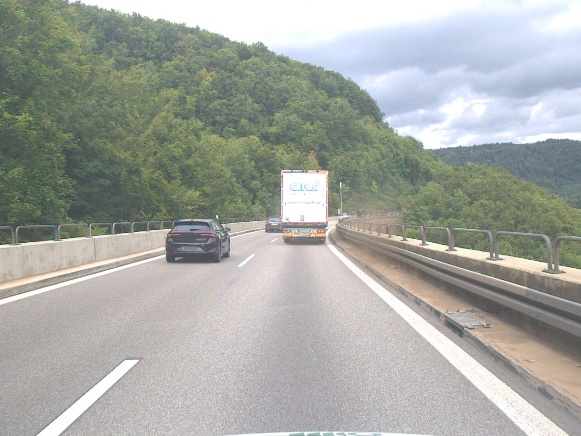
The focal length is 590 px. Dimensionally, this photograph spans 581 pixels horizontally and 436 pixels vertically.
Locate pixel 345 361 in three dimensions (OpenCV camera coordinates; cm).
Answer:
(57, 143, 611)

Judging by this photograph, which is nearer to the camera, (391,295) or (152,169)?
(391,295)

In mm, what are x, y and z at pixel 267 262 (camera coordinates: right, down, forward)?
(-760, 1402, 19471)

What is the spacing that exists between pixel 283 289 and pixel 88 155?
34345mm

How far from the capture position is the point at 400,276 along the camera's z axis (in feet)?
44.1

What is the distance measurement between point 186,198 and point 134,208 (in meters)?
3.66

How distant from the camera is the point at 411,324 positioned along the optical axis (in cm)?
824

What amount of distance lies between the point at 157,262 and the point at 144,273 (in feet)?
11.9

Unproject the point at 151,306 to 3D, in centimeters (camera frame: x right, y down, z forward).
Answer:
(-232, 141, 985)

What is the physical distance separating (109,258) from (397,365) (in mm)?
14770

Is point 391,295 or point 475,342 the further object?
point 391,295

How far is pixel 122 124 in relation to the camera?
50524 mm

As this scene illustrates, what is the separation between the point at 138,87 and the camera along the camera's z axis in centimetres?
5036

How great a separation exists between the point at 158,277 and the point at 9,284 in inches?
145

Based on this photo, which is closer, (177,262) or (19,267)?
(19,267)

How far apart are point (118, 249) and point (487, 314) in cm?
1469

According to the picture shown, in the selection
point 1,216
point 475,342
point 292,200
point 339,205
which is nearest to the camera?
point 475,342

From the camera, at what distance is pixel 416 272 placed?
1361cm

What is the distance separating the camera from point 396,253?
51.2 ft

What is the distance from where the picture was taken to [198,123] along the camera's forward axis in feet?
213

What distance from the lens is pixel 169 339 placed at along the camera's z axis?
7.28m

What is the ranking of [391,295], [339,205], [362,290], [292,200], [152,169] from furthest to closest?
[339,205] → [152,169] → [292,200] → [362,290] → [391,295]

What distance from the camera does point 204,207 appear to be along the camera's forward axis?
53.0 m
